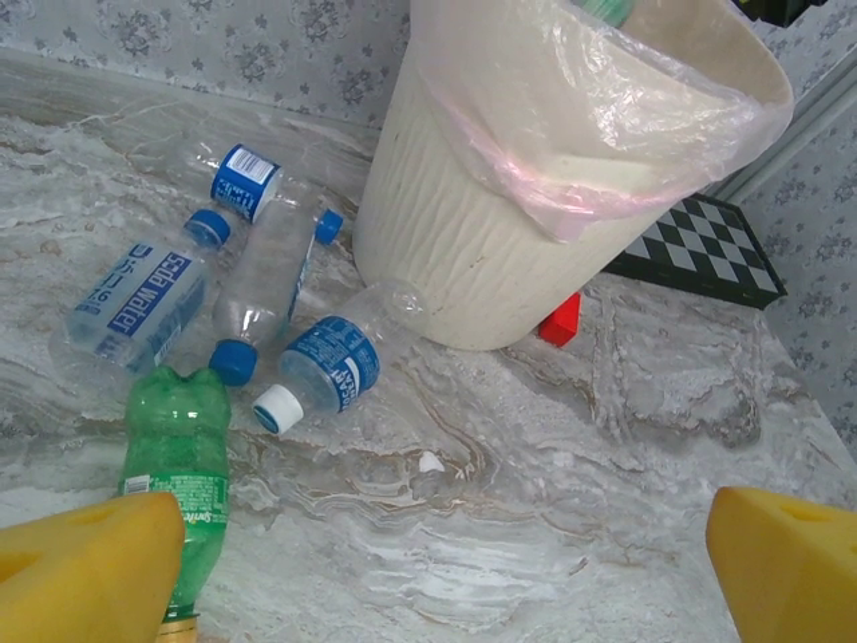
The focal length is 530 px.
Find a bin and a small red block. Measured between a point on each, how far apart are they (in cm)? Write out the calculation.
Bin: pixel (442, 228), depth ≈ 39.3 cm
Small red block: pixel (563, 320), depth ≈ 54.3 cm
Gap in the image plane ≈ 14.4 cm
Depth gap = 54.3 − 39.3 = 15.0 cm
Total distance = √(gap in the image plane² + depth gap²) = √(14.4² + 15.0²) = 20.8 cm
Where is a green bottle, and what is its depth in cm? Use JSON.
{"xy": [174, 461], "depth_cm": 30.0}
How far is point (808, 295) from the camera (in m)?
0.789
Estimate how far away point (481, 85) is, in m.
0.301
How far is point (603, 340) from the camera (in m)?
0.595
